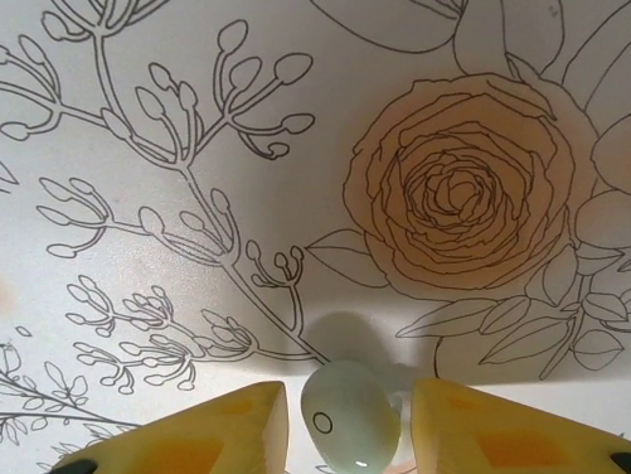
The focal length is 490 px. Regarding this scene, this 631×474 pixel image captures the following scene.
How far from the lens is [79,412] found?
0.379ft

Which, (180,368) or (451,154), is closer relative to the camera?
(451,154)

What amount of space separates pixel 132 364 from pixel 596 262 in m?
0.093

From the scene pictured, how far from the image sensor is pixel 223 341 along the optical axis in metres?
0.100

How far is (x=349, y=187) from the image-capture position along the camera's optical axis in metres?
0.081

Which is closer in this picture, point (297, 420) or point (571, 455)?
point (571, 455)

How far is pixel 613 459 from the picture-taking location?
61 millimetres

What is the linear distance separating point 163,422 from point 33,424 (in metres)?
0.063

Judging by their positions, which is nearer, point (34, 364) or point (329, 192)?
point (329, 192)

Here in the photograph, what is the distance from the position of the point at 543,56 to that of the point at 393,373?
6.4cm

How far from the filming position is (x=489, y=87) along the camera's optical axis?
0.232 feet

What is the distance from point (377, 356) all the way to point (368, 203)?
3.3cm

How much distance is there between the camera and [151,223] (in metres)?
0.089

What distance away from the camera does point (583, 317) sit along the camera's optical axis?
87 mm

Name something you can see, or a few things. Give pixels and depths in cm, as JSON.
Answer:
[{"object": "table", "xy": [126, 15], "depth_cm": 7.2}, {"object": "loose mint earbud", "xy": [349, 422], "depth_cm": 9.2}]

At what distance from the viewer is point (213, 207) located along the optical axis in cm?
8.6

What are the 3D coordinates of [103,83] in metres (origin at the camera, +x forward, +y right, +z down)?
(0.078, -0.033, -0.024)

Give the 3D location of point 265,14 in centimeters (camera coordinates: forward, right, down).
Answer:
(7.0, -0.7, -3.2)
